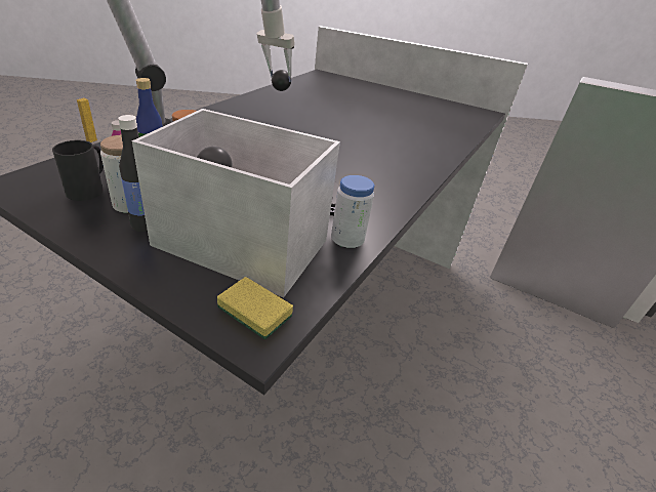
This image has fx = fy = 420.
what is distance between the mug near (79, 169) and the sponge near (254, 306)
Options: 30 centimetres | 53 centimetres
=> 53 centimetres
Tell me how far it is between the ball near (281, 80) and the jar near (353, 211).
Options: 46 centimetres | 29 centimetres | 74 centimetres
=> 74 centimetres
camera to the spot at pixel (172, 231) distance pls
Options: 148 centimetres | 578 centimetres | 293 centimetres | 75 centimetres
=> 75 centimetres
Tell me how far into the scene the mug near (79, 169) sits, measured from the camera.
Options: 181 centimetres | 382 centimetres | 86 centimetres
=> 86 centimetres
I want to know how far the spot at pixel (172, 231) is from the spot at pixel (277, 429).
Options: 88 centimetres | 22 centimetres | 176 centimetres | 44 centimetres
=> 88 centimetres
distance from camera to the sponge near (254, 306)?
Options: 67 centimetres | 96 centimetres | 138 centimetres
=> 67 centimetres
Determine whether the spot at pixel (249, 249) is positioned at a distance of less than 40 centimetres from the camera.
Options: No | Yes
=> No
